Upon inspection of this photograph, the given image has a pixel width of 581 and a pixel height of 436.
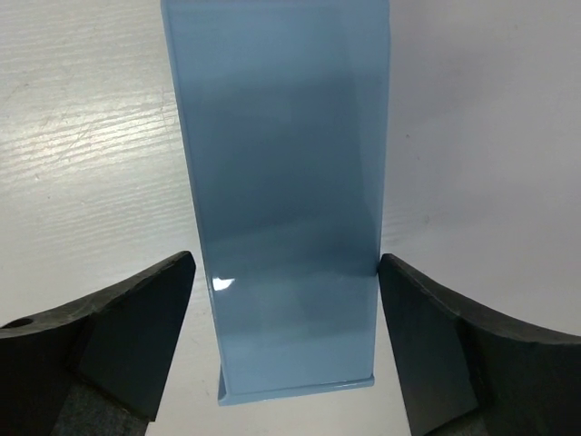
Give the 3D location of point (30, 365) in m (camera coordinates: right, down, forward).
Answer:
(-0.046, 0.026, 0.060)

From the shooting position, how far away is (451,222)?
0.747ft

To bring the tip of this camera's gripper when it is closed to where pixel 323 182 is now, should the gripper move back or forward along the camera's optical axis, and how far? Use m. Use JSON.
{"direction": "back", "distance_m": 0.021}

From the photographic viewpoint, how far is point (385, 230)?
225 mm

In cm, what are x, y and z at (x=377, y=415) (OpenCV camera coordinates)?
(6.6, 16.7, 29.5)

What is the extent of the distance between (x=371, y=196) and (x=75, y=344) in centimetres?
10.0

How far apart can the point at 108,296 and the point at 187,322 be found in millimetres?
154

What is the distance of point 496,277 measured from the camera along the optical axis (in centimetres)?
24.9

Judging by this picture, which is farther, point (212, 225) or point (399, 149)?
point (399, 149)

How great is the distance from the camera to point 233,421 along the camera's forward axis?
0.921ft

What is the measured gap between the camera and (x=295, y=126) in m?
0.121

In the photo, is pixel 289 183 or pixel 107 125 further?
pixel 107 125

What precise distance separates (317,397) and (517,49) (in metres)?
0.269

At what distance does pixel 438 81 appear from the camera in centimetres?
19.2

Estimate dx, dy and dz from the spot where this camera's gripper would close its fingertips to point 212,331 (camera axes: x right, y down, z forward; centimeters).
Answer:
(-5.3, 6.1, 9.4)

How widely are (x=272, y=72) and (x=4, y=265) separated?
20.5 centimetres

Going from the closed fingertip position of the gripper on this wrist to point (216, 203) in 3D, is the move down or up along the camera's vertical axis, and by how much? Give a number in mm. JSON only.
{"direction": "up", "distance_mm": 24}

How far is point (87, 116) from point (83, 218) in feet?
0.191

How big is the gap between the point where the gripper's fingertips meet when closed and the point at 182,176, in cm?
8.7

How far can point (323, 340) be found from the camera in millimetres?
155

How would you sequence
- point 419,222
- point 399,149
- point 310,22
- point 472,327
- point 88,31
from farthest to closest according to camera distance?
point 419,222 → point 399,149 → point 88,31 → point 310,22 → point 472,327

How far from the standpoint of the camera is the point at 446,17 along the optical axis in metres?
0.180

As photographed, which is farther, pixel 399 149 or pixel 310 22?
pixel 399 149

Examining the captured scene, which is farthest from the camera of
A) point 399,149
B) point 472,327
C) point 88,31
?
point 399,149

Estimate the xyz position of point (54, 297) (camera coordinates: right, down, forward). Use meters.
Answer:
(-0.152, 0.051, 0.220)

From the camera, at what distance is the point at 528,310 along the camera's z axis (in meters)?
0.264

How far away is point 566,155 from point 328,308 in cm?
18.4
